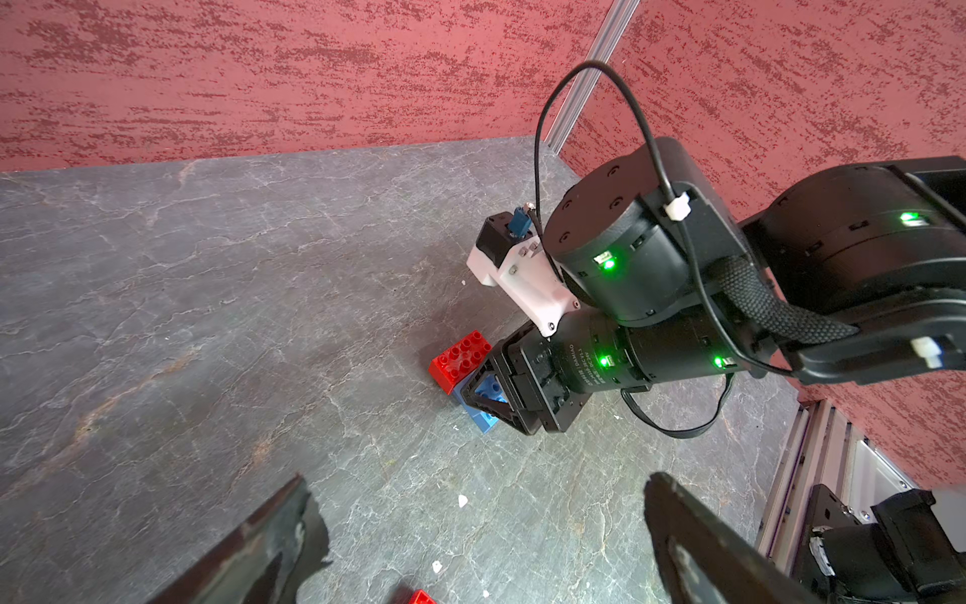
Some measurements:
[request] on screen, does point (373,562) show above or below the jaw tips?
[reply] Below.
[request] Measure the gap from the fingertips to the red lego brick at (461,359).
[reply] 24.2 centimetres.
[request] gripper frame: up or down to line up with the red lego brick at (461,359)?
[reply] Down.
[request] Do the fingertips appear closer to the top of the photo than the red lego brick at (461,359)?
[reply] No.
